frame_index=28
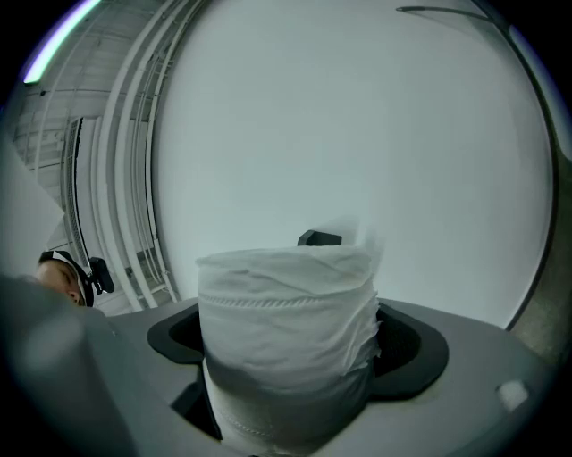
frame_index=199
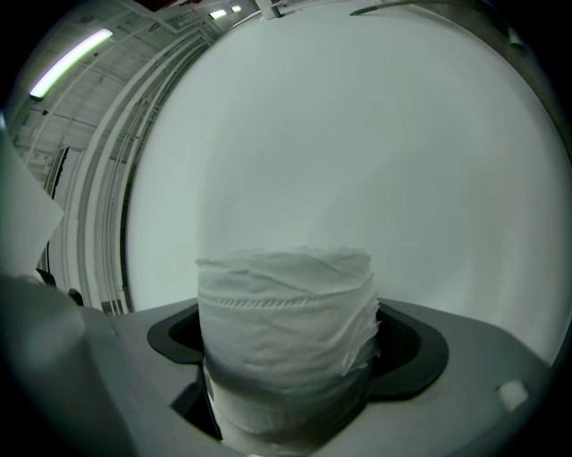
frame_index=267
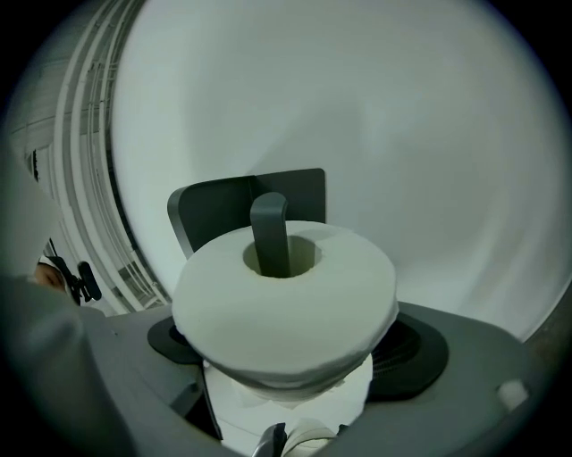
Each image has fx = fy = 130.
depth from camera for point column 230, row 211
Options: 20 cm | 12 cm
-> 12 cm
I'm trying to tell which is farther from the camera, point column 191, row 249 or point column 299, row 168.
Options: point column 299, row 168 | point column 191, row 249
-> point column 299, row 168
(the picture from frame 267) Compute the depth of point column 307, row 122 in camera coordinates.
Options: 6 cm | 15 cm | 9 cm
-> 9 cm
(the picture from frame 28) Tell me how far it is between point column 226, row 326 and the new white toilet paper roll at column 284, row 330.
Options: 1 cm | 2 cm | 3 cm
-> 3 cm
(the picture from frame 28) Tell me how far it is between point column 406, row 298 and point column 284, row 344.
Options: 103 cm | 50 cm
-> 50 cm
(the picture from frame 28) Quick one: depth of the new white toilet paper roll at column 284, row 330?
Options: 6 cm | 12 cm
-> 6 cm
